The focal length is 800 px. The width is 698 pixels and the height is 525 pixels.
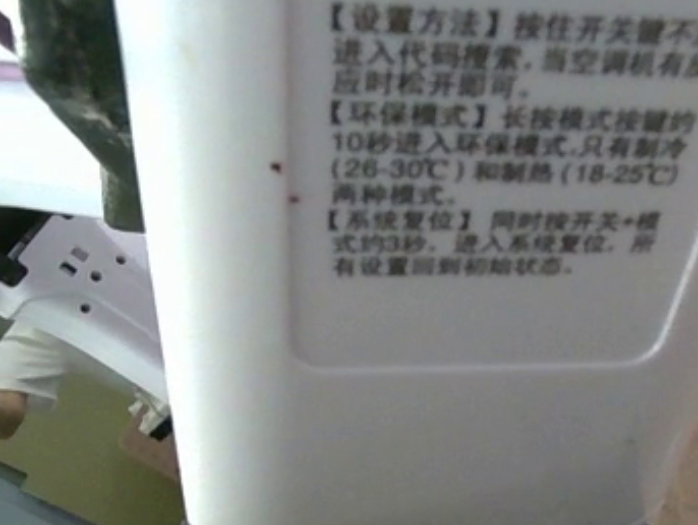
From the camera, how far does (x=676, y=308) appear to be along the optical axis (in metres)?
0.066

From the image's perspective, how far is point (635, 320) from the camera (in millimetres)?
67

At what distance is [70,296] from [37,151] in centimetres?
13.5

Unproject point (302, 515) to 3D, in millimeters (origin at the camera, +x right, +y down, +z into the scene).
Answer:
(-4, 25, 78)

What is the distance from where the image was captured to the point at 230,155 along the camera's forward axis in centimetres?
5.6

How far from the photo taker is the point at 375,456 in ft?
0.243

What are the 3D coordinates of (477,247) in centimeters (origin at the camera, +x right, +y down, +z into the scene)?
(1.0, -0.1, 6.2)

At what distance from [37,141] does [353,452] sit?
0.284 metres

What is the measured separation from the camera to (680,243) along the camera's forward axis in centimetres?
6.2

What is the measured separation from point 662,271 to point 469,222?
1.8 cm

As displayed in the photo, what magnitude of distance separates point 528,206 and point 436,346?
0.049 feet

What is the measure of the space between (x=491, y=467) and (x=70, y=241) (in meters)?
0.403

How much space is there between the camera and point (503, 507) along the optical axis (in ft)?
0.261

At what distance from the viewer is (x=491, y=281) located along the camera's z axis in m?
0.064

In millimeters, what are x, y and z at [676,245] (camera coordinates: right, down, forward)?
(27, -1, 62)

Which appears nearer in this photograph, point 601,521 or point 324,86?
point 324,86

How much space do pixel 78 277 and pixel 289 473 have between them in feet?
1.294

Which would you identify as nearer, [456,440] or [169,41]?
[169,41]

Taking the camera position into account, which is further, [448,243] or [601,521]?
[601,521]

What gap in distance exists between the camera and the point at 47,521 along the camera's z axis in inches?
127.60

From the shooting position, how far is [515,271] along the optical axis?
0.063 meters
